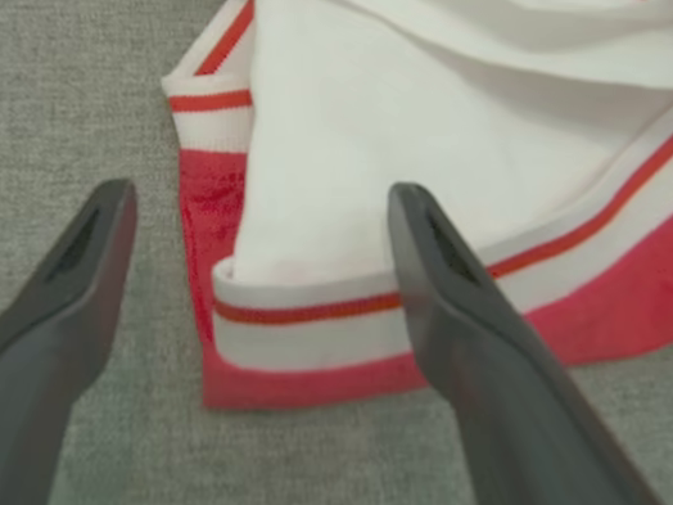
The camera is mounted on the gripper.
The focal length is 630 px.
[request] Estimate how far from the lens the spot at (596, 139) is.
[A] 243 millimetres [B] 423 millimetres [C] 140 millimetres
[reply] [C]
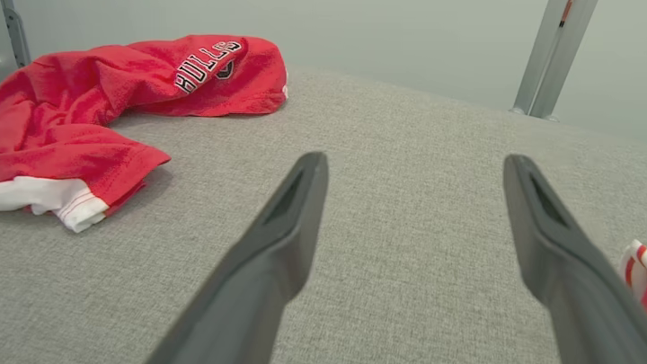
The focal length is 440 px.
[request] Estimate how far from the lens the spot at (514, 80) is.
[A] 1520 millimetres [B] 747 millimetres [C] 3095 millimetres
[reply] [B]
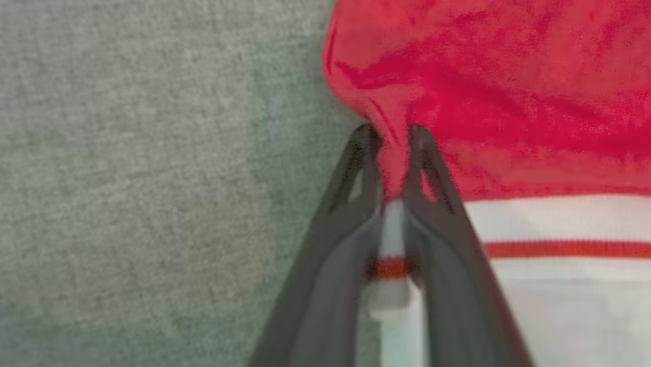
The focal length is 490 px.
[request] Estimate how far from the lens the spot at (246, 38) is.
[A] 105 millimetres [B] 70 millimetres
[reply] [A]
